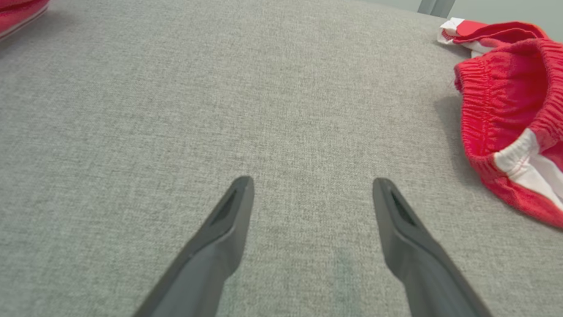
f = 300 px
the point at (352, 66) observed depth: 225 mm
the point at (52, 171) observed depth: 141 mm
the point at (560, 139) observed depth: 134 mm
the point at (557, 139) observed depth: 134 mm
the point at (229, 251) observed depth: 83 mm
